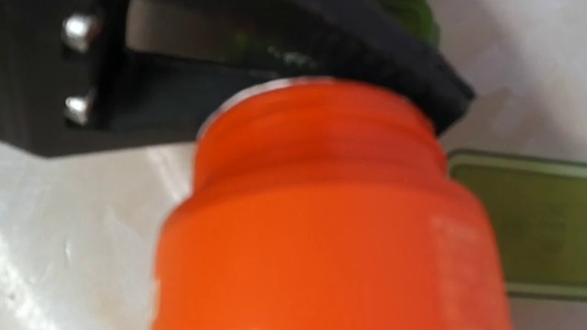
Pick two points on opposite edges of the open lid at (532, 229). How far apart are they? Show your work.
Physical span: about 2.9 cm
Endpoints: (526, 297), (540, 158)
Apparent span = sqrt((540 - 526)^2 + (297 - 158)^2) = 140 px
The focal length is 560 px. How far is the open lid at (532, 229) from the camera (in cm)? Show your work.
Depth = focal length * physical span / apparent span = 560 * 2.9 / 140 = 11.6 cm
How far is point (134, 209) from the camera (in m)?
0.135
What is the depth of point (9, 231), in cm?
13.6
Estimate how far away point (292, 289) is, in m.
0.056
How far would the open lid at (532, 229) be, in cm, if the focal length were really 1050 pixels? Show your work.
Depth = focal length * physical span / apparent span = 1050 * 2.9 / 140 = 21.8 cm
